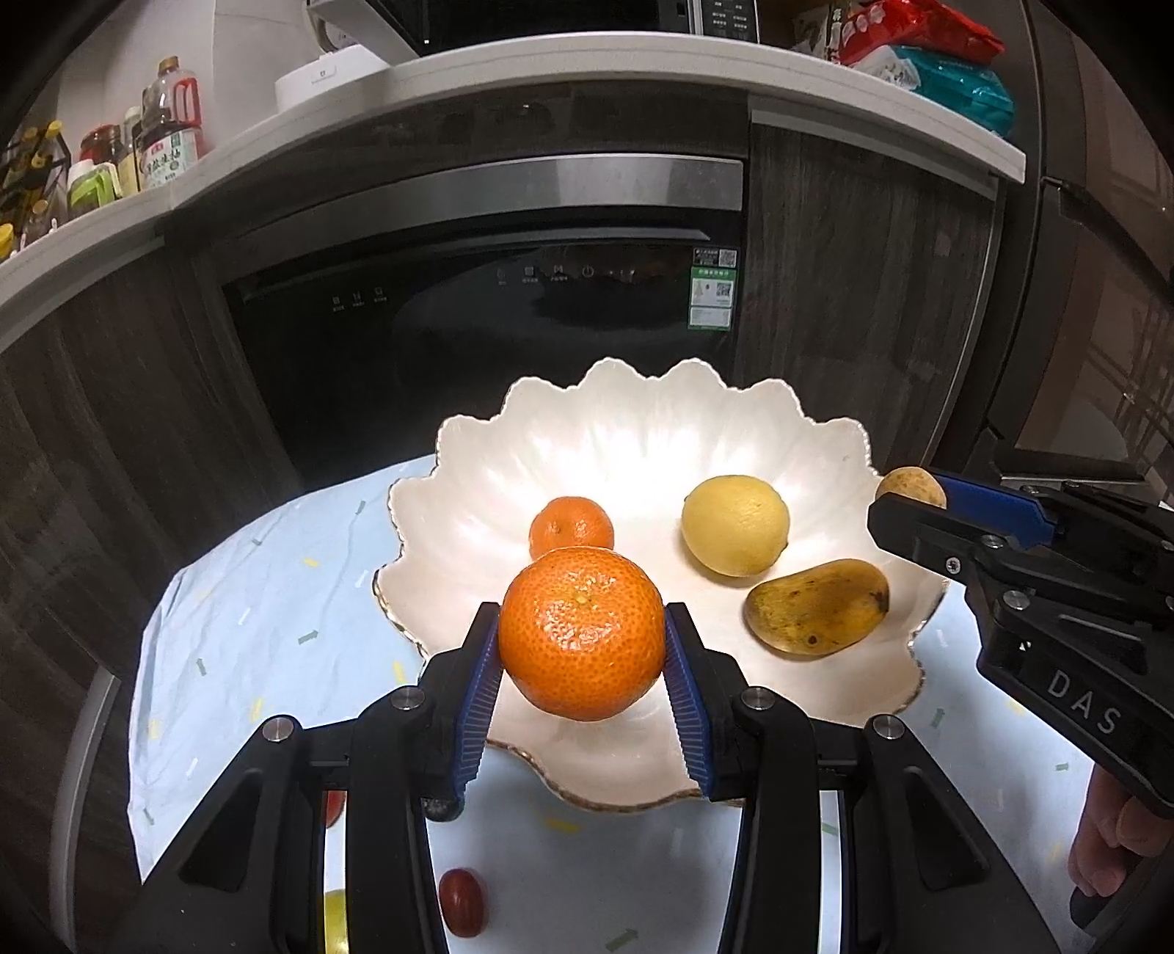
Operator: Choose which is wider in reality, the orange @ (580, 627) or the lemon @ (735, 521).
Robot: The lemon.
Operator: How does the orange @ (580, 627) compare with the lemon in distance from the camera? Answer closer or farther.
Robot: Closer.
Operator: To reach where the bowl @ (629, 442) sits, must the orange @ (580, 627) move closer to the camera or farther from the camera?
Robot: Farther.
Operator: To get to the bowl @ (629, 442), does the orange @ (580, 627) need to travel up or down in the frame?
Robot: Up.
